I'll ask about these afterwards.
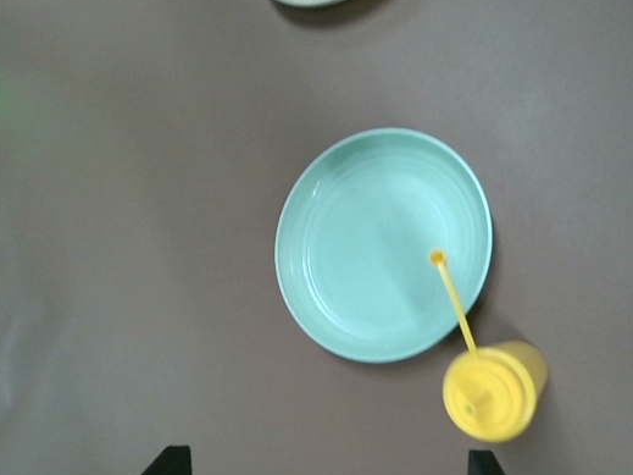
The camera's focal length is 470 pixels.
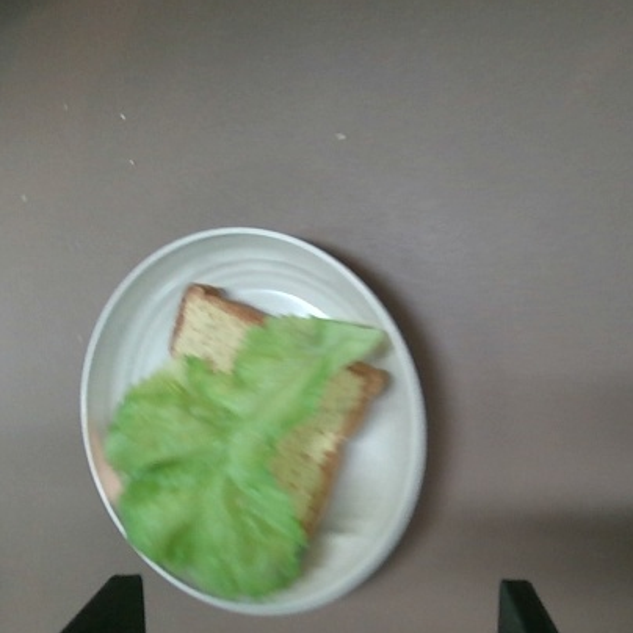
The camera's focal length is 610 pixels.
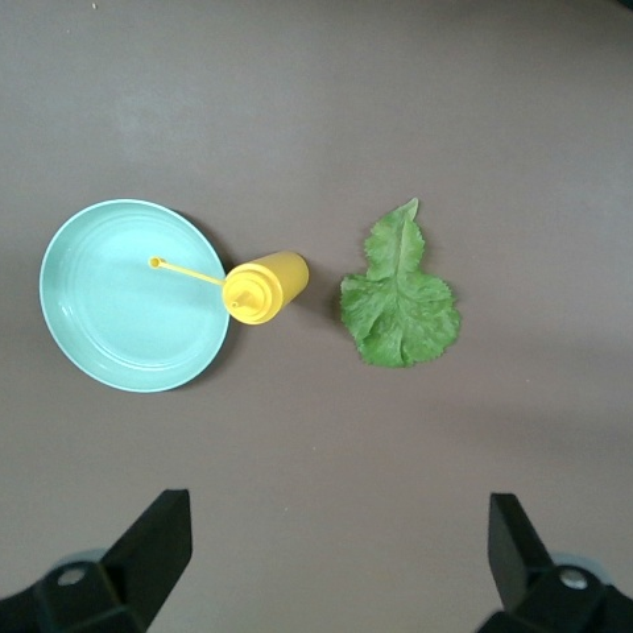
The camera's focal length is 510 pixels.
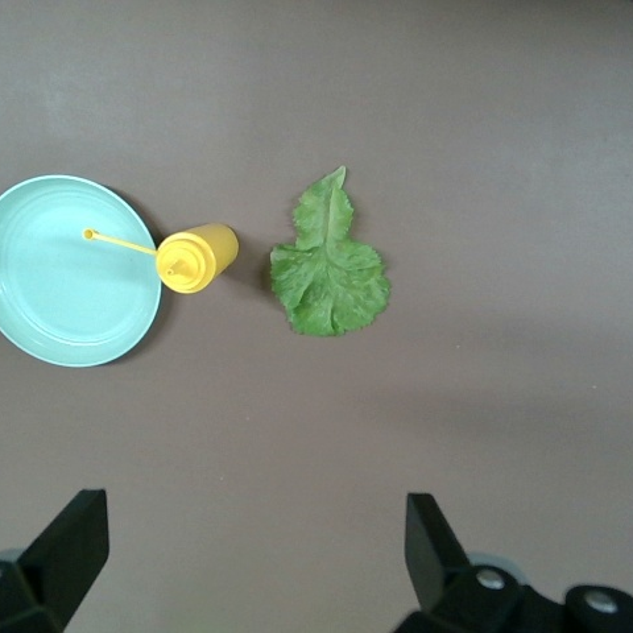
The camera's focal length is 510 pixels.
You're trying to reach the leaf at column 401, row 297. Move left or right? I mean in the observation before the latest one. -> right
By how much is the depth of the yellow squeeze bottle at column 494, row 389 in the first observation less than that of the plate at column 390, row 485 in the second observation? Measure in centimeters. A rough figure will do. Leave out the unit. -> 8
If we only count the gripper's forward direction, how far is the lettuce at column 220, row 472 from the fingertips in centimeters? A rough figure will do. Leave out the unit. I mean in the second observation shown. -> 14
